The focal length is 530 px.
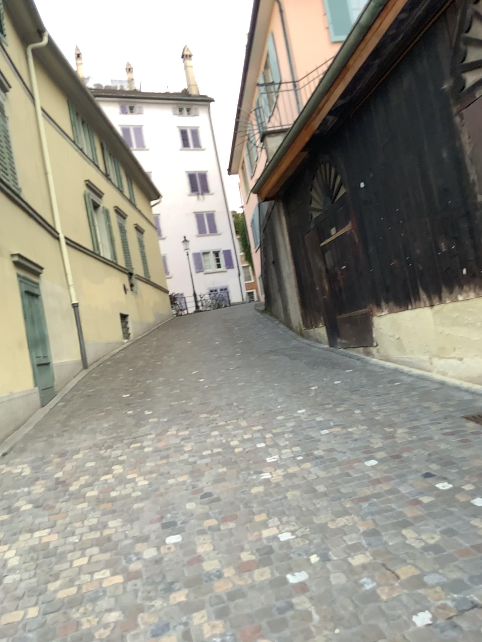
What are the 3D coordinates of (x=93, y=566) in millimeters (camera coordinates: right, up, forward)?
(-825, -1372, 2957)

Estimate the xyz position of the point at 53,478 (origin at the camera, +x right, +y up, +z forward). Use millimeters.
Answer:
(-1611, -1362, 4547)

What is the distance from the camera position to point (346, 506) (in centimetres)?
324

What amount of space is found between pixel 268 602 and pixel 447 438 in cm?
225

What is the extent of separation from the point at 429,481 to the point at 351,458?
72 cm

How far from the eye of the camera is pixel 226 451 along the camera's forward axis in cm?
458

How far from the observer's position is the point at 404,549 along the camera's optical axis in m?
2.67

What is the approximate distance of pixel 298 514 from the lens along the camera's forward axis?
3.24 metres

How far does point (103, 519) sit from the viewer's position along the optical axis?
11.7 ft

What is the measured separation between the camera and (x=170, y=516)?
3.45 m

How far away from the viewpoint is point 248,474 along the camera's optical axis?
400 cm

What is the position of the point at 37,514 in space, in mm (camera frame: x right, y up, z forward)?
(-1461, -1396, 3820)

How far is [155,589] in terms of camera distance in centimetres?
264

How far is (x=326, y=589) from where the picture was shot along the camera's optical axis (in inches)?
96.3
